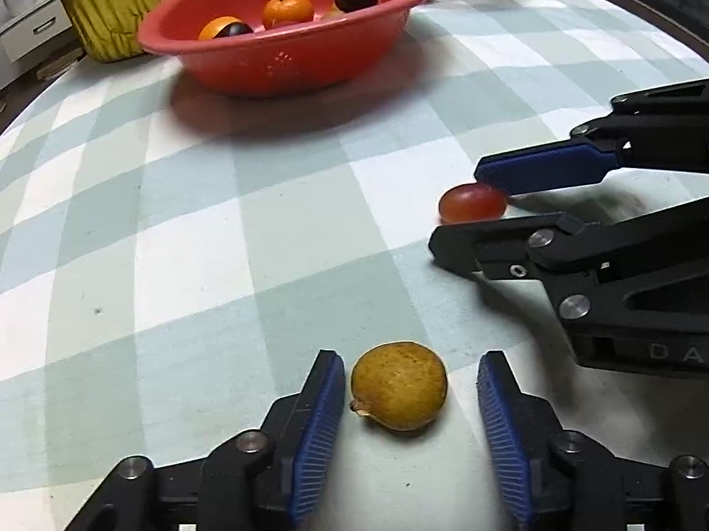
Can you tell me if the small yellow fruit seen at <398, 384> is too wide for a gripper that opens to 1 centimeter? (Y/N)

Y.

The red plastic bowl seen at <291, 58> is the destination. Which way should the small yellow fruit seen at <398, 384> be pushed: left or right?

Left.

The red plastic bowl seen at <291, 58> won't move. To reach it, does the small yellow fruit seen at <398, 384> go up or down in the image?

Up.

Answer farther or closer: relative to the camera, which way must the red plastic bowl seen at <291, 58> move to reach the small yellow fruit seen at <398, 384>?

Closer.

